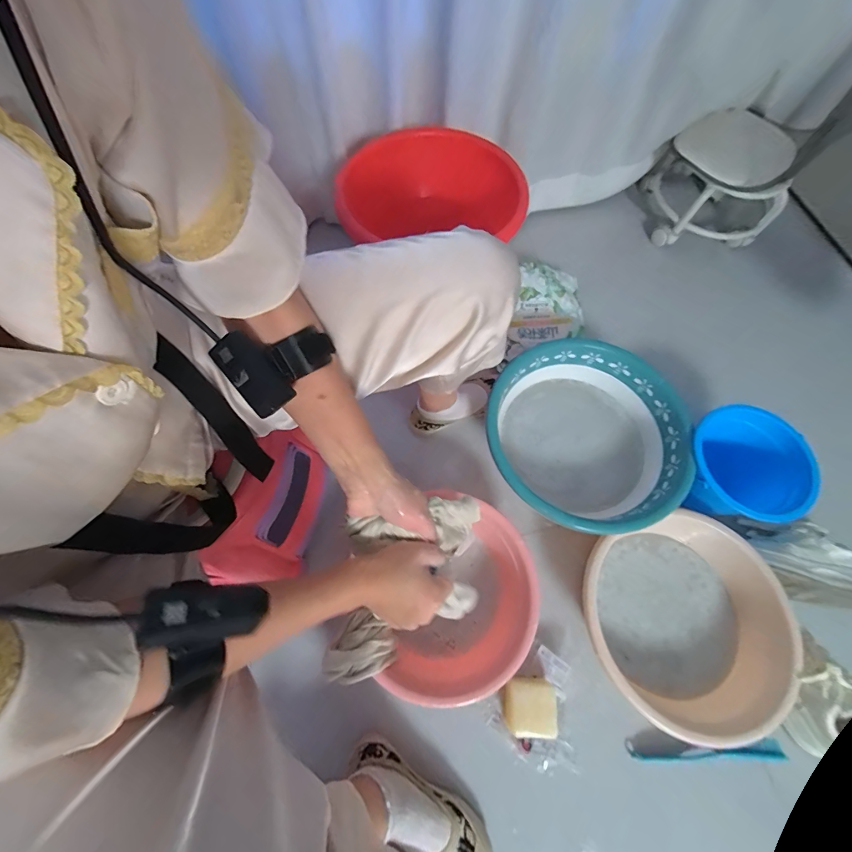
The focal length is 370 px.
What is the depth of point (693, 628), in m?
0.555
